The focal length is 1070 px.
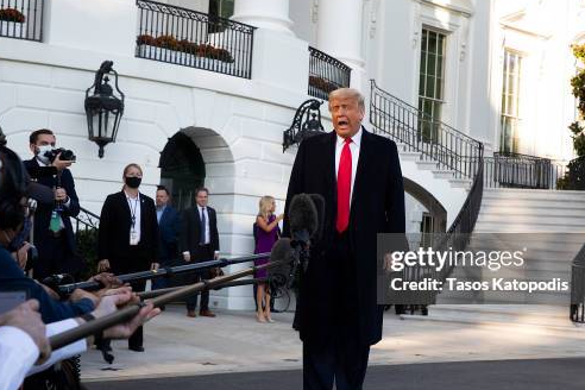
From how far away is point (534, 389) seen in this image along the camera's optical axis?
9.42 metres

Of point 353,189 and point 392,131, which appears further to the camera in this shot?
point 392,131

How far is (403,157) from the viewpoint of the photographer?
2336 cm

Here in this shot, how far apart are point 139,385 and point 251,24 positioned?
38.1 ft

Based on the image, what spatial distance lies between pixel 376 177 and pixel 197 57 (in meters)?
11.9

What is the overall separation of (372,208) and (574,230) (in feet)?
51.2

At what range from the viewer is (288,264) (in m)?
4.31

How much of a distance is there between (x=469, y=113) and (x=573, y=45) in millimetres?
3221

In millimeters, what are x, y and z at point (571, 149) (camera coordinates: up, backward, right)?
(1314, -30573, 8007)

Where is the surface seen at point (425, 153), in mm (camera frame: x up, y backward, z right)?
(933, -24273, 3015)

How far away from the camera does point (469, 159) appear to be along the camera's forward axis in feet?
88.4

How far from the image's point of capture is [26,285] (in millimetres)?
3414

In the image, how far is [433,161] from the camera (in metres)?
24.5

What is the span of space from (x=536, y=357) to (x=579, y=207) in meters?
10.8

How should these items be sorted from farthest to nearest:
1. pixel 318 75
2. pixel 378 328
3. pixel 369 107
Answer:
1. pixel 369 107
2. pixel 318 75
3. pixel 378 328

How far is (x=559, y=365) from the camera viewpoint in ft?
38.5

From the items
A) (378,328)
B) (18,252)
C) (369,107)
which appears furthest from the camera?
(369,107)

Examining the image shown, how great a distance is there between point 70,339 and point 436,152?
22.8m

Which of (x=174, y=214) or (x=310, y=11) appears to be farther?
(x=310, y=11)

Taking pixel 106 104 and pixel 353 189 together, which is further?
pixel 106 104

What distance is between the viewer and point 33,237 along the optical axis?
352 inches

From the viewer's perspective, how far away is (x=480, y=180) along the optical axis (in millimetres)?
23350

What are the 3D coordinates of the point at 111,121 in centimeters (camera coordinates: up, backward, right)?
(115, -1686, -285)
